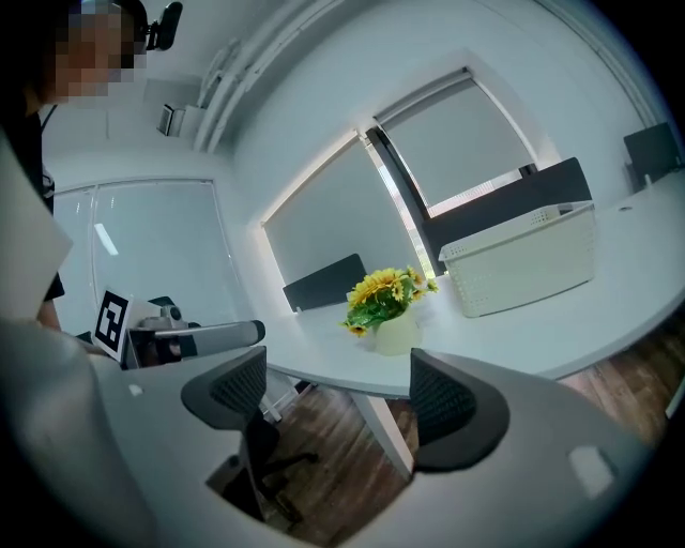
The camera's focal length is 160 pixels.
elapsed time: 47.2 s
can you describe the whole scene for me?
it's a white-walled room seen through a fisheye lens, with a white table, windows with their blinds down and a wood-look floor. a pot of yellow flowers and a white basket sit on the table, and dark gripper fingers show at the bottom. on the left there's a person with a blurred face and another device with a black and white square marker.

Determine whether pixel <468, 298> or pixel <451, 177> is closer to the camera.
pixel <468, 298>

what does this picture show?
a wide fisheye view past two dark gripper fingers toward a white table holding a pot of yellow flowers and a white plastic basket.

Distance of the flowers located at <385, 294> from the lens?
12.0 inches

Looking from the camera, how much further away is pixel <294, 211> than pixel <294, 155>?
11.0 inches

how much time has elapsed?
47.2 seconds

